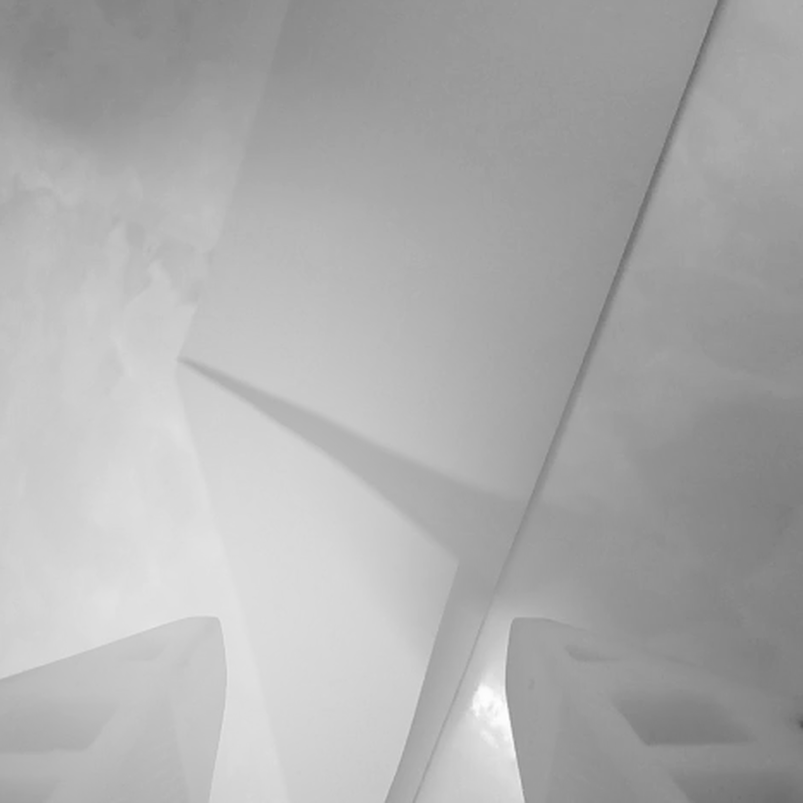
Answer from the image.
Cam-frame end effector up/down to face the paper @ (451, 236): Up
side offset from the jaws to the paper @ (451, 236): Right by 0.017 m
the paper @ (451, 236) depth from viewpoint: 0.133 m
